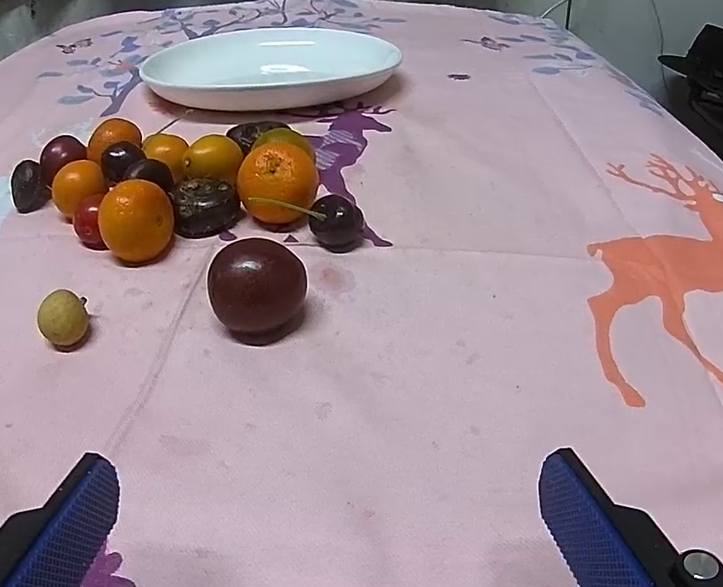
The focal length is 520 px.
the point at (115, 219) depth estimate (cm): 24.1
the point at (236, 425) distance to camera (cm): 17.9
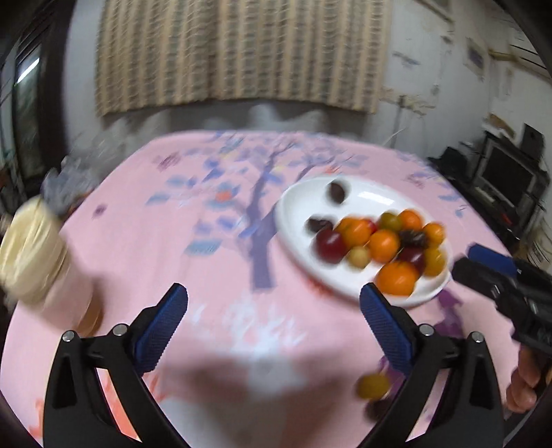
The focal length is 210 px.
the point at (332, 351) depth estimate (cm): 15.7
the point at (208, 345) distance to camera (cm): 15.4
